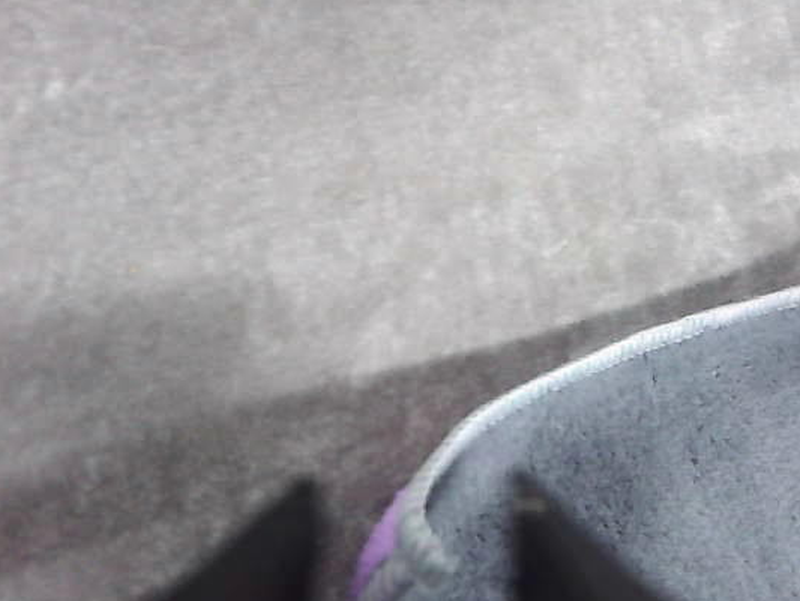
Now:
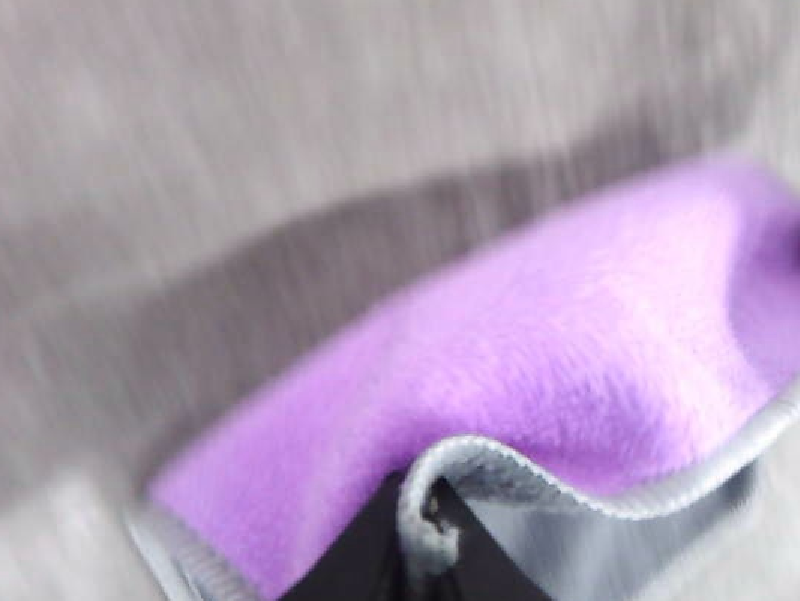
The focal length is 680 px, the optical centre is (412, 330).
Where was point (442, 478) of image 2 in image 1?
on the gripper
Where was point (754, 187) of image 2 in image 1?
out of view
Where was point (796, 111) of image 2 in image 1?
out of view
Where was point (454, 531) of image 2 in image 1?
on the gripper
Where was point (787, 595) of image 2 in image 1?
out of view
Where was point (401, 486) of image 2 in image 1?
on the gripper
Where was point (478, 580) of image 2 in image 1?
on the gripper
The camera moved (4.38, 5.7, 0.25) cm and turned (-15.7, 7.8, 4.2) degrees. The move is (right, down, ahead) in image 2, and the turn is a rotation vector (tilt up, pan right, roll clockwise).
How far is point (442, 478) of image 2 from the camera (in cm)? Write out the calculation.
Same point in image 1: it moves with the camera, so can't triangulate
Estimated depth ≈ 12.0 cm
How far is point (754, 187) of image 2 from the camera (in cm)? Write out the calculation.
Same point in image 1: out of view, so can't triangulate
Estimated depth ≈ 27.2 cm
